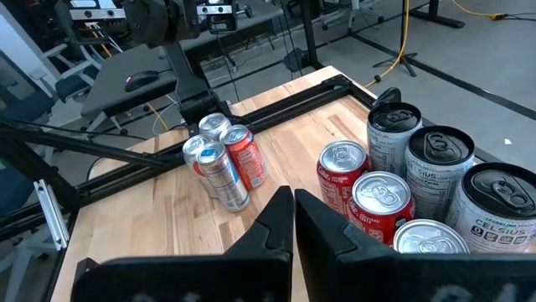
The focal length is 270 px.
- What's the camera's distance to the red Coca-Cola can seen at column 343, row 163?
- 31.2 cm
- Tell me how long the silver can seen at column 216, row 166 is, end to end.
- 13.9 cm
- distance from camera to the silver can seen at column 216, row 166?
- 44.1 cm
- Set the gripper width for the silver can seen at column 216, row 166: how wide is it?
- 4.9 cm
